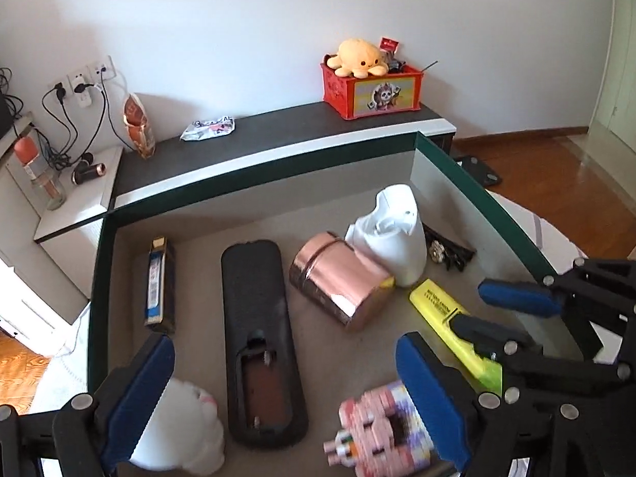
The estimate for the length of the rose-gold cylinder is sixty-one millimetres.
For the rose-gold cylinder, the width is thirty-nine millimetres.
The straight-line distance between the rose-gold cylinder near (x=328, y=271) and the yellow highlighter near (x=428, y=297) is seventy-five millimetres.
